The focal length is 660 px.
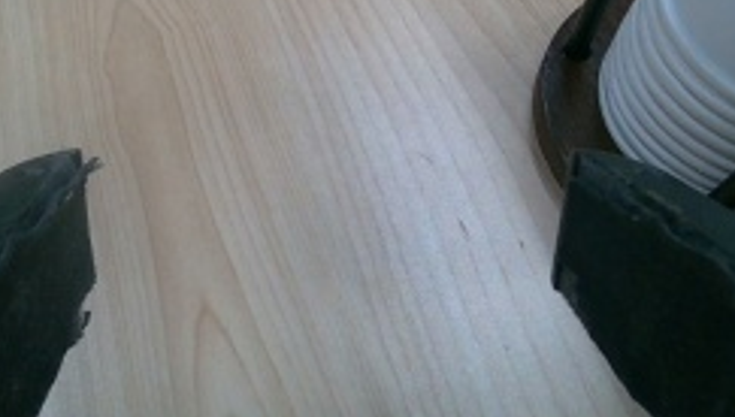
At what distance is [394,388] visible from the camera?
0.601 ft

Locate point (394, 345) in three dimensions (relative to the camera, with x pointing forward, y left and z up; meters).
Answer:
(0.188, -0.007, -0.038)

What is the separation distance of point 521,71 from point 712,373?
0.167m

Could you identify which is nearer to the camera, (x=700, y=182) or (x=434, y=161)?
(x=700, y=182)

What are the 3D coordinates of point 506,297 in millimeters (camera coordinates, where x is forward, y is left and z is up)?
(196, -38, -25)

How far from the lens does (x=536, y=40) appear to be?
0.234 metres

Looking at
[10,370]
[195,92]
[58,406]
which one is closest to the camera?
[10,370]

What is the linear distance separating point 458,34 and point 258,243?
0.103m

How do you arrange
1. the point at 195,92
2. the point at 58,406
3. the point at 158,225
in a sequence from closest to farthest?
the point at 58,406
the point at 158,225
the point at 195,92

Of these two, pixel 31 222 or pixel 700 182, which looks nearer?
pixel 31 222

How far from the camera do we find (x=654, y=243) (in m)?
0.081

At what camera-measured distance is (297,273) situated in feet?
0.640

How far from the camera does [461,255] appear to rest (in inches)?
7.87

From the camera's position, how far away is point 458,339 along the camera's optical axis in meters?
0.190

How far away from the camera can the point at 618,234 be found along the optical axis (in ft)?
0.289

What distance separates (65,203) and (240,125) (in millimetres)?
135

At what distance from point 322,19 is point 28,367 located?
184mm

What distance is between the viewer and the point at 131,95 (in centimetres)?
21.8

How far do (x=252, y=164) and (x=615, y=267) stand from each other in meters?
0.140

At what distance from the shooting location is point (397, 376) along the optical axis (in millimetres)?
185

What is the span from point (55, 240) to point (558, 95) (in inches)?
6.64

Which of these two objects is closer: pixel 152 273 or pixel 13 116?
pixel 152 273

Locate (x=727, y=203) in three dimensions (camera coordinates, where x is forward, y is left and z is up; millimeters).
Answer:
(172, -85, 2)
